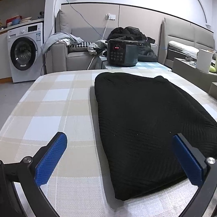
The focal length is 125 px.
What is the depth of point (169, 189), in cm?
14.0
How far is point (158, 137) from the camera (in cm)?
21.5
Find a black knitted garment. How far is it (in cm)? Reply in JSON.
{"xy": [149, 126], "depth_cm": 24.3}
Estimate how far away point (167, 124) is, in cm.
24.5
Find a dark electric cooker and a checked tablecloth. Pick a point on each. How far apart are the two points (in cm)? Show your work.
Dark electric cooker: pixel (122, 52), depth ~ 99.4 cm
Checked tablecloth: pixel (45, 99), depth ~ 33.3 cm
Difference across the image ~ 45.9 cm
Depth difference = 99.4 - 33.3 = 66.1 cm
Total distance = sqrt(difference across the image**2 + depth difference**2) = sqrt(45.9**2 + 66.1**2) = 80.5 cm
